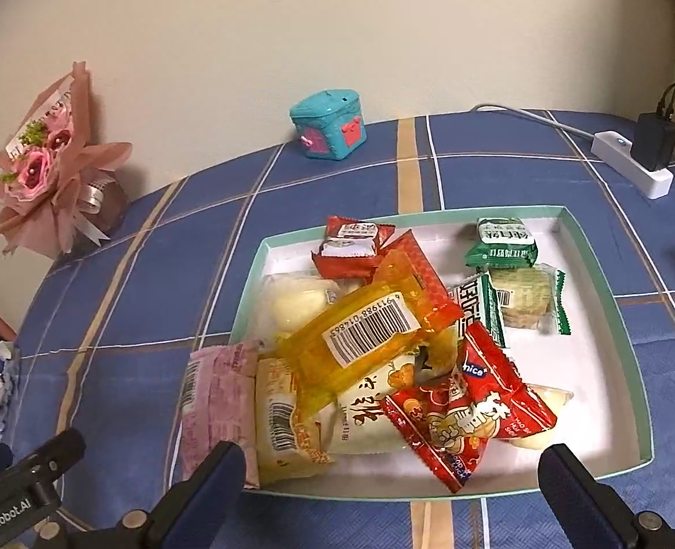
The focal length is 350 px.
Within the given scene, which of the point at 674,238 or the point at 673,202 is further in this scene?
the point at 673,202

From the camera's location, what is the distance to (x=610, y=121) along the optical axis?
1.387 ft

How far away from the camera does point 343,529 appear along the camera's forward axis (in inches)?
6.93

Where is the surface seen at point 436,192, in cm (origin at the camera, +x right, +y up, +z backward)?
(10.3, 9.1, -36.7)

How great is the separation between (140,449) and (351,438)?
0.211m

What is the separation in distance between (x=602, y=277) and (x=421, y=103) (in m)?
0.413

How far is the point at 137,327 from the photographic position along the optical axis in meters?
0.376

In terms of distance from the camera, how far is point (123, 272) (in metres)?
0.475

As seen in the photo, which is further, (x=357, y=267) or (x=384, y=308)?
(x=357, y=267)

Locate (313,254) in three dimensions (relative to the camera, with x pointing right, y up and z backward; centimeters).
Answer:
(-1.9, 1.5, -27.2)

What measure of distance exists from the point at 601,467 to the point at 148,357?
0.415 metres

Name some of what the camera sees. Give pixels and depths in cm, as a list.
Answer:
- yellow packet [359,338]: 18.9 cm
- pink packet [216,402]: 19.5 cm
- red packet [469,413]: 15.2 cm
- shallow tray [601,286]: 21.2 cm

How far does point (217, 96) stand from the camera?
527 mm

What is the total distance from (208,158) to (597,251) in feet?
2.042

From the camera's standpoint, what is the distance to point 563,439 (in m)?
0.170

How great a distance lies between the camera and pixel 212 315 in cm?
34.4

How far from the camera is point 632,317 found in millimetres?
208

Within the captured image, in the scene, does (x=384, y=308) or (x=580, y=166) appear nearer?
(x=384, y=308)
